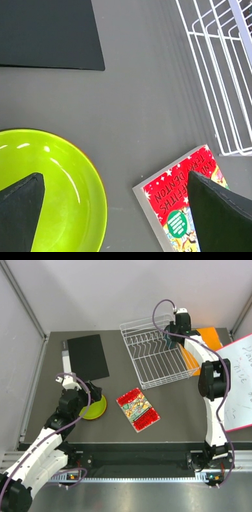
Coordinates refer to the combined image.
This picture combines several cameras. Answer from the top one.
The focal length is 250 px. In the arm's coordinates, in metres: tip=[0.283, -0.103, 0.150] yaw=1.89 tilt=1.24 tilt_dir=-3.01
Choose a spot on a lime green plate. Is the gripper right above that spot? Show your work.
Lime green plate: at (69, 210)
Where the gripper would land: (59, 199)
Gap right in the picture ≈ 0.011 m
Gap up in the picture ≈ -0.010 m
Picture right, in the arm's axes = (cos(yaw), sin(yaw)) = (cos(1.89), sin(1.89)) = (-0.314, 0.949)
Picture up, in the arm's axes = (-sin(yaw), cos(yaw)) = (-0.949, -0.314)
Move = gap right * picture right + gap up * picture up = 0.011 * (-0.314, 0.949) + (-0.010) * (-0.949, -0.314) = (0.006, 0.014) m
Goal = tip + move = (0.283, -0.103) + (0.006, 0.014) = (0.289, -0.089) m
Distance to move = sqrt(0.006^2 + 0.014^2) = 0.015 m
Lined up (within 0.02 m)? 0.015 < 0.02, so yes
